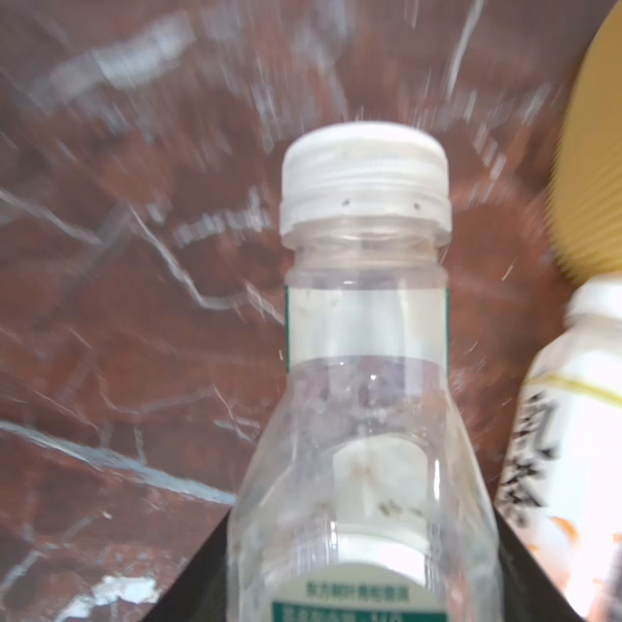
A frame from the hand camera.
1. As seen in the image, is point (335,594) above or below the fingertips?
Below
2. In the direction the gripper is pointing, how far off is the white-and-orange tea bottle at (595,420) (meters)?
0.050
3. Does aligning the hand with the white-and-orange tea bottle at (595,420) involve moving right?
Yes
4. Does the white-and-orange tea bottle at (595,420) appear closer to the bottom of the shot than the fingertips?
No
